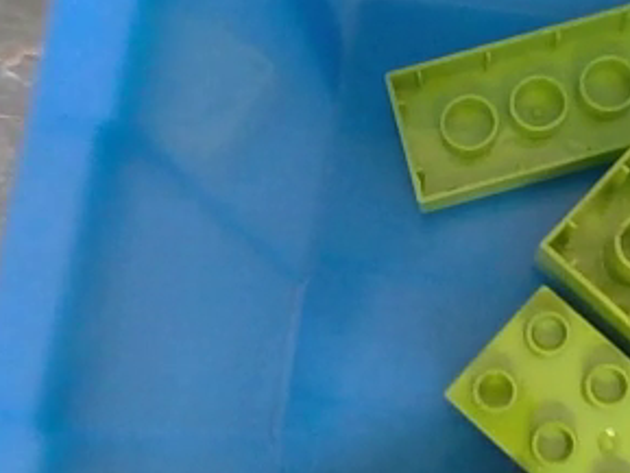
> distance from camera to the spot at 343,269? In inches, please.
Approximately 8.0 in.
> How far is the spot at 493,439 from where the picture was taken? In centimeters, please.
Approximately 17.1 cm.
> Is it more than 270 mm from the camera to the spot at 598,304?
No.
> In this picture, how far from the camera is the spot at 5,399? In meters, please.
Approximately 0.097 m.
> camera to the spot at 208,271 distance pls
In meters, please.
Approximately 0.141 m.
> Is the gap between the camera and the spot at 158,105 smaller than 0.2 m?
Yes.
